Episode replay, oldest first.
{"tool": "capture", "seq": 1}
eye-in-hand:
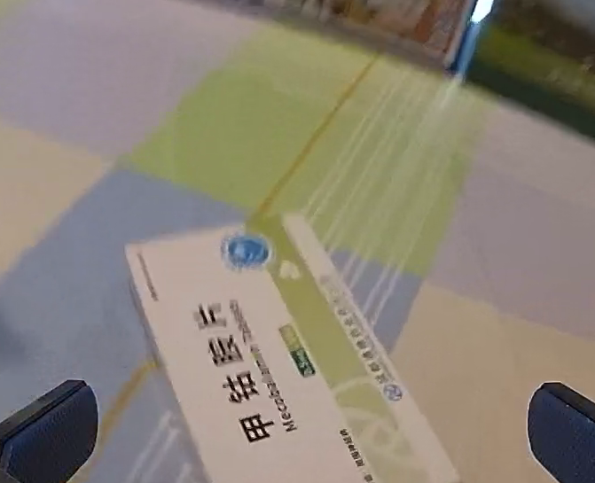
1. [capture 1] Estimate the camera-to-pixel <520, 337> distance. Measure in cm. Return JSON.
{"result_cm": 23.6}
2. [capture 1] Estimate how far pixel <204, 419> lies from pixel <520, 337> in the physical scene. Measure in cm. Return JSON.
{"result_cm": 12.4}
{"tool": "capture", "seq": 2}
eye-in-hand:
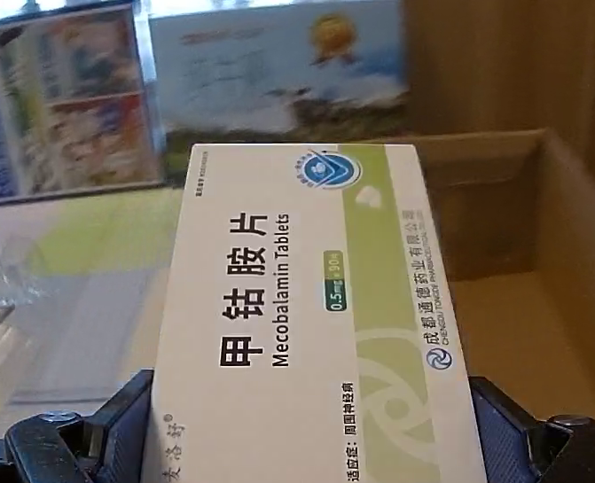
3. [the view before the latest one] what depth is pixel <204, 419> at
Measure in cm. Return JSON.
{"result_cm": 17.9}
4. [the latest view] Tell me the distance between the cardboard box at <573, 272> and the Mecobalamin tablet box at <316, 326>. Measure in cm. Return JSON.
{"result_cm": 36.3}
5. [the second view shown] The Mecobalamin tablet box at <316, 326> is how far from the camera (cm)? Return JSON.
{"result_cm": 13.8}
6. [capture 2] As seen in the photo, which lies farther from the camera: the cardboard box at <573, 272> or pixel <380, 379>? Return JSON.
{"result": "cardboard box at <573, 272>"}
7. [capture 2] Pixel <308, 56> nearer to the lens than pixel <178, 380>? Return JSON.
{"result": false}
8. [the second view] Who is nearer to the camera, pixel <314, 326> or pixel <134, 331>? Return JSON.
{"result": "pixel <314, 326>"}
